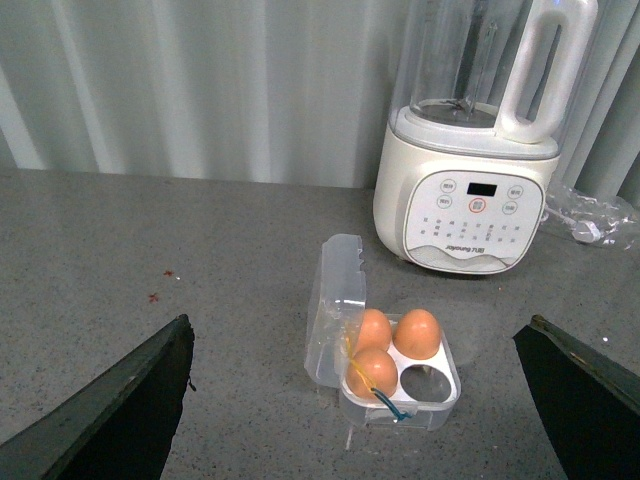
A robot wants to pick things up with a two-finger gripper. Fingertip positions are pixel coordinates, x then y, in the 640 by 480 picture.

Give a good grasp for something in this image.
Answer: [[303, 276], [376, 290]]

